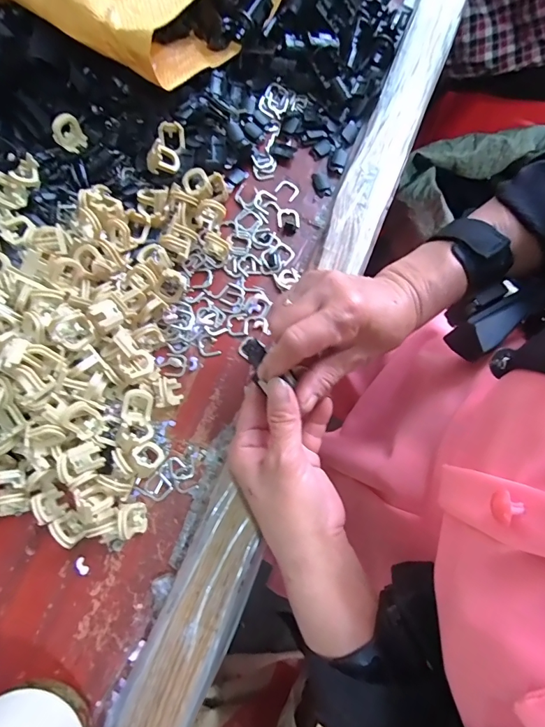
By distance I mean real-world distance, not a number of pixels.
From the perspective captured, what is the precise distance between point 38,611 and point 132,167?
14.04 inches

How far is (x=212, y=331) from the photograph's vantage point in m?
0.33

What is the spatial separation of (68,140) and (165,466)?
281 millimetres

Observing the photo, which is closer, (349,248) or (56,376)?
(56,376)

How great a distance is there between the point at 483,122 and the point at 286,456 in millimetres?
797

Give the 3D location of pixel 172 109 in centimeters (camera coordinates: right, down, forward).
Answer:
(-8.7, -22.0, 34.9)

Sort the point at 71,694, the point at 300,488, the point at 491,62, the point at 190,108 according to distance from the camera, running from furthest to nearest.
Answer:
the point at 491,62 → the point at 190,108 → the point at 71,694 → the point at 300,488

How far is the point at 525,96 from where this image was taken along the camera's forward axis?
0.67 meters

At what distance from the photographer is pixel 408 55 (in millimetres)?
390

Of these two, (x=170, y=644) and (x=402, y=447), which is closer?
(x=170, y=644)

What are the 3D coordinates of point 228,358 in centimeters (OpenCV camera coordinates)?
(-3.7, -0.4, 32.8)

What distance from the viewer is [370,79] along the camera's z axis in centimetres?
38.8

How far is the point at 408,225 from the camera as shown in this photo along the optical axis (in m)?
0.58

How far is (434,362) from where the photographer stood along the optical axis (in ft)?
1.17

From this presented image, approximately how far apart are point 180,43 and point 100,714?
526 millimetres

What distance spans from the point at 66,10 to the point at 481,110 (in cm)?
69.4

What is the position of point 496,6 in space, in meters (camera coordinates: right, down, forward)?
(0.299, -0.477, 0.556)

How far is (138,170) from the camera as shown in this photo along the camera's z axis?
1.120 ft

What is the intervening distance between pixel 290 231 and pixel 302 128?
10.3cm

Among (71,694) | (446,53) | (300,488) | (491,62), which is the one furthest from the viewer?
(491,62)

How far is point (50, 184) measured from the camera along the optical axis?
0.33 meters

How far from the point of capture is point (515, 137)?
58.0 centimetres
